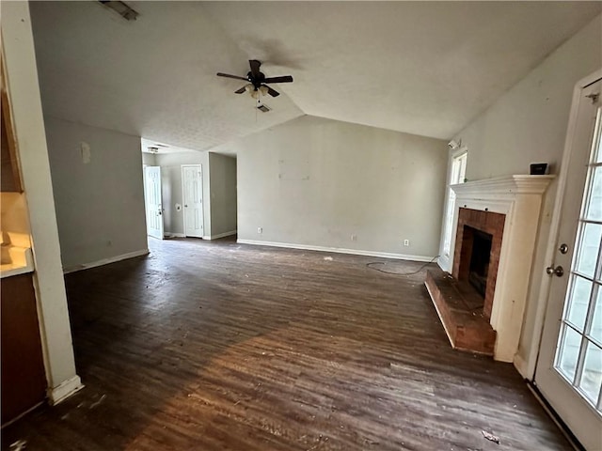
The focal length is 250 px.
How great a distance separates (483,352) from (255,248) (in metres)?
4.93

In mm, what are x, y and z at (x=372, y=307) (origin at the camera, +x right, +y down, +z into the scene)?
(913, 1044, 3217)

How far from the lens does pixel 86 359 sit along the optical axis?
82.1 inches

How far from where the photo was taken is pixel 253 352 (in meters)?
2.25

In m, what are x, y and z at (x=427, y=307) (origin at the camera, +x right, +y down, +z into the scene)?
(1.60, 1.04, 3.21)

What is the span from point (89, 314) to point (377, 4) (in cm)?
402

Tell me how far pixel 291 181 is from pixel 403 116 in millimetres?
2953

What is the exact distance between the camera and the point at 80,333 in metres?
2.46

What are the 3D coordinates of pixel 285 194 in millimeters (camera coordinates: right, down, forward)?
(-390, -791, 6367)

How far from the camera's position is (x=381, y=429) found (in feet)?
4.98

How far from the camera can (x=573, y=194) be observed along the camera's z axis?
5.34ft

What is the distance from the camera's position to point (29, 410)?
1566mm

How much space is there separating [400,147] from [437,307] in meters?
3.51

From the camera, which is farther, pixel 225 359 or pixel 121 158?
pixel 121 158

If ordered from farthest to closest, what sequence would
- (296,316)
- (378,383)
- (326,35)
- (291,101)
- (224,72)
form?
(291,101), (224,72), (296,316), (326,35), (378,383)

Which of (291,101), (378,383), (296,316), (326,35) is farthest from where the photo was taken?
(291,101)

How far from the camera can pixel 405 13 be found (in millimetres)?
1819

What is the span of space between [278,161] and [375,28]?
441cm

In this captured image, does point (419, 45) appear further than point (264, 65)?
No

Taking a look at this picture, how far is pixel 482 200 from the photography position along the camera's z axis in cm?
274

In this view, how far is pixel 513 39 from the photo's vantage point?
185 centimetres

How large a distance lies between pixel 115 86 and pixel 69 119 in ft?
4.53

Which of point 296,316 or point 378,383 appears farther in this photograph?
point 296,316
